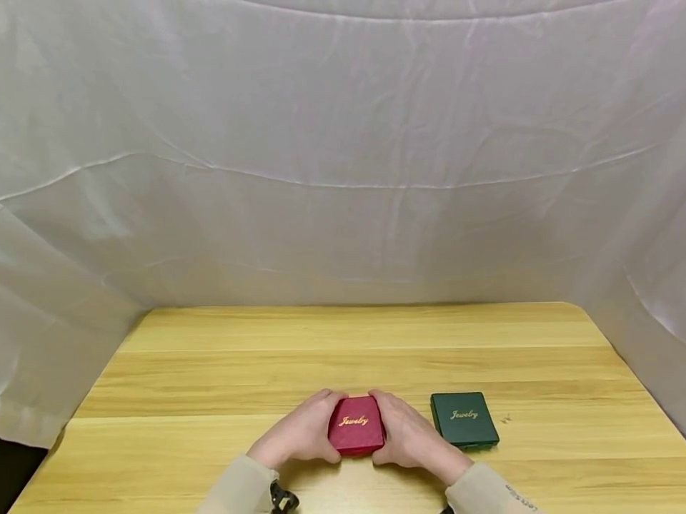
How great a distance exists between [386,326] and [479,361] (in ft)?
0.667

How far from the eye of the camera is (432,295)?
775 mm

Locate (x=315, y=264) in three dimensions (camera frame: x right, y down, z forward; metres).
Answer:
(-0.054, 0.017, 0.677)

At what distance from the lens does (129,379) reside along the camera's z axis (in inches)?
25.58

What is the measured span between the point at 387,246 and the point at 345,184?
6.78 inches

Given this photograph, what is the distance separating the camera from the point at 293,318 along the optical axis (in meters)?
0.781

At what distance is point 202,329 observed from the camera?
0.744 meters

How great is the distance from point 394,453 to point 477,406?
173mm

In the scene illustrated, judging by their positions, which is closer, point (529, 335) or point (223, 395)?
point (223, 395)

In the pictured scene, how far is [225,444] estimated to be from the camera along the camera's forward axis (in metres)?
0.547

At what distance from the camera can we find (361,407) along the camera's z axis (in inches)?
21.97

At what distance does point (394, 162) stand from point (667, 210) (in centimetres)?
45.0

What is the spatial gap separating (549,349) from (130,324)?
34.63 inches

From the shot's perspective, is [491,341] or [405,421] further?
[491,341]

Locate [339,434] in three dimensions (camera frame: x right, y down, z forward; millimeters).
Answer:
(-5, 302, 525)

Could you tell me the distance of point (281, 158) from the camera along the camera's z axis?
489 mm

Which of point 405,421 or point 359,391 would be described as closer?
point 405,421

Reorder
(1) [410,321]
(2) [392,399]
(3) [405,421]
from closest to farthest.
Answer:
(3) [405,421] < (2) [392,399] < (1) [410,321]

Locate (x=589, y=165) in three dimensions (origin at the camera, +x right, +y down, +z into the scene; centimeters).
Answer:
(38.2, -15.6, 51.2)

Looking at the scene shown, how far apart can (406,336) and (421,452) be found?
295 millimetres

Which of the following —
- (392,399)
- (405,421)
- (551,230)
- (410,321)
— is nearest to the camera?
(405,421)

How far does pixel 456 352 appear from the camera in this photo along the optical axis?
691 millimetres

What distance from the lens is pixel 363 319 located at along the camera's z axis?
2.528ft
